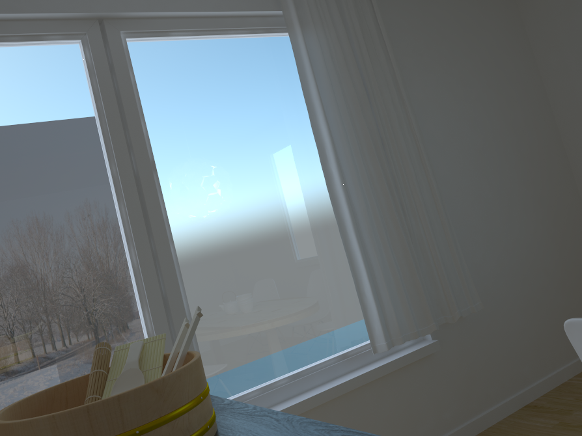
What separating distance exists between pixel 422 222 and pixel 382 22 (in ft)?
3.91

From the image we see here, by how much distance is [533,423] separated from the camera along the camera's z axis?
317cm

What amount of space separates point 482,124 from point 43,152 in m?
2.66

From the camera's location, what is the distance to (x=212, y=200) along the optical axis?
276 centimetres

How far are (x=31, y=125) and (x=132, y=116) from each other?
0.43 meters

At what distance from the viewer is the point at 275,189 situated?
295 centimetres

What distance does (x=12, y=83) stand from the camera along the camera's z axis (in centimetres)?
238

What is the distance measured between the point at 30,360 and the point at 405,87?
239cm

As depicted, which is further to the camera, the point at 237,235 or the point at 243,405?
the point at 237,235

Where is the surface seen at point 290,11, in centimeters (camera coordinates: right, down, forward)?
(0, -111, 303)

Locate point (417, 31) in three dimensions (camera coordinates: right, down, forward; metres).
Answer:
(0.80, -1.18, 3.57)

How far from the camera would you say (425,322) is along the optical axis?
301cm

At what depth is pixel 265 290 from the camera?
283 centimetres

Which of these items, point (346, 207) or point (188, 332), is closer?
point (188, 332)

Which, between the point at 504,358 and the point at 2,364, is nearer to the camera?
the point at 2,364

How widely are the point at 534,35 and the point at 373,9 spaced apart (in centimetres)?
149

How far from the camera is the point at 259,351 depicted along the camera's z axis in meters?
2.76

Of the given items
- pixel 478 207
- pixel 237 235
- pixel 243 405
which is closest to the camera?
pixel 243 405

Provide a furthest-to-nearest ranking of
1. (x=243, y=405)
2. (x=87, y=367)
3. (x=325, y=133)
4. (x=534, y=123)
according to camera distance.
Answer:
(x=534, y=123) > (x=325, y=133) > (x=87, y=367) > (x=243, y=405)

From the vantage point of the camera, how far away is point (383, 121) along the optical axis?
320 centimetres

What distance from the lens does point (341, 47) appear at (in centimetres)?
315

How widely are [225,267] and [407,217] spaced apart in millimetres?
1037

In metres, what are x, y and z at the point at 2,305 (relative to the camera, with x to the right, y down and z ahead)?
(-1.12, 0.34, 2.24)
